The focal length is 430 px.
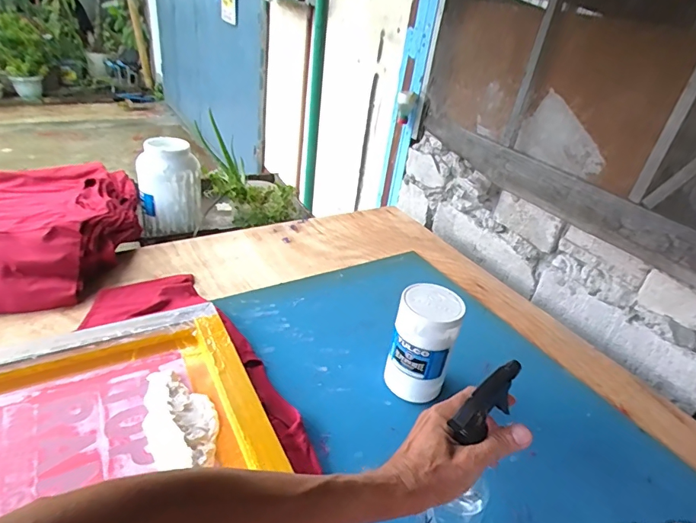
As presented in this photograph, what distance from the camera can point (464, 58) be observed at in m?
1.256

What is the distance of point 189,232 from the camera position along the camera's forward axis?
3.845 feet

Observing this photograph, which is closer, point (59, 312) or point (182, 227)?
point (59, 312)

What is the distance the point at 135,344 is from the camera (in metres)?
0.712

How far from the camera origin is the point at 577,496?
1.941 feet

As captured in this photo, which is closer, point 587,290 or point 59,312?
point 59,312

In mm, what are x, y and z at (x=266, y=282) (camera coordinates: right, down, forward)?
(-178, 46, 942)

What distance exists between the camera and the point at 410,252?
1108mm

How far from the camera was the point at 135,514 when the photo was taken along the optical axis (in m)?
0.258

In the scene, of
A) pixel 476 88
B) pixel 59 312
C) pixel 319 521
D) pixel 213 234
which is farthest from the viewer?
pixel 476 88

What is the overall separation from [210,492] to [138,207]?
1052 millimetres

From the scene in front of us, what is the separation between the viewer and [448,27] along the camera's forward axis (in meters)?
1.264

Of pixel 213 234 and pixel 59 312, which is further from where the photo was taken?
pixel 213 234

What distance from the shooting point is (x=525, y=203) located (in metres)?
1.116

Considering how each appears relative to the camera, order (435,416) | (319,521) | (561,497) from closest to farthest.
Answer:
(319,521) → (435,416) → (561,497)

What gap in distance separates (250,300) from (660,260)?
82.0cm

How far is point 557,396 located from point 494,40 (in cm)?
94.3

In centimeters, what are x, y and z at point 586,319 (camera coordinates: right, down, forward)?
(55.8, 13.6, 101.2)

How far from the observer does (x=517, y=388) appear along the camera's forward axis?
72.3 centimetres

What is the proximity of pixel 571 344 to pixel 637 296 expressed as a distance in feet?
0.630

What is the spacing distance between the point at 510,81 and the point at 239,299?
35.88 inches

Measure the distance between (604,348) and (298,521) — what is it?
0.906 m

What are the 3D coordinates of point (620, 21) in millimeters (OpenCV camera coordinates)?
(581, -511, 924)
